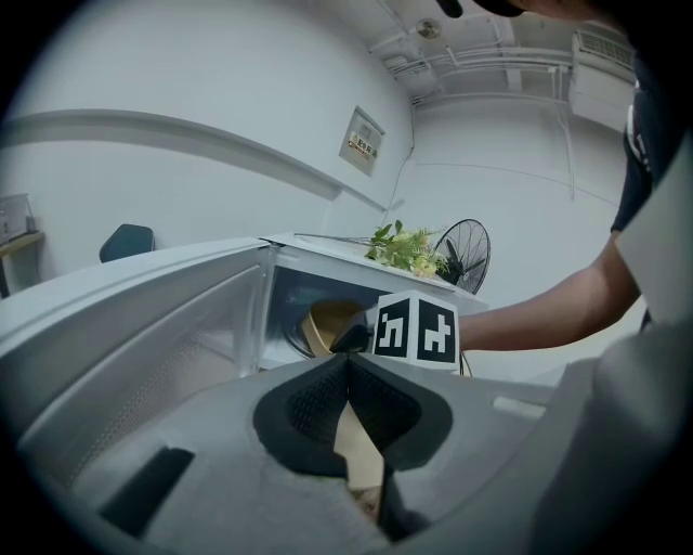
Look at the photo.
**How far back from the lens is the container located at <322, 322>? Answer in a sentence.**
Measured from the camera, the container located at <322, 322> is 14.8 inches away.

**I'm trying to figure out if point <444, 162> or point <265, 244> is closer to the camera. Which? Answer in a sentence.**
Weighing point <444, 162> against point <265, 244> for camera distance, the nearer is point <265, 244>.

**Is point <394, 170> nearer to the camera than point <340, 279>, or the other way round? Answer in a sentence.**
Between point <394, 170> and point <340, 279>, the nearer to the camera turns out to be point <340, 279>.

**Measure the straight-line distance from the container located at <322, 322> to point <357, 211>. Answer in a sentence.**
The vector from the container located at <322, 322> to point <357, 211> has a length of 60.5 inches.

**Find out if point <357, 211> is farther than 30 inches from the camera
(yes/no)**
Yes

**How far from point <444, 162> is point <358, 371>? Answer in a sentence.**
As the crow flies, point <358, 371> to point <444, 162> is 86.1 inches.

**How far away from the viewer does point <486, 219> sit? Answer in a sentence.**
The distance from the camera to point <486, 219> is 47.0 inches.

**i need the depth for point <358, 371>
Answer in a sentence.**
The range from the camera to point <358, 371> is 3.6 inches.

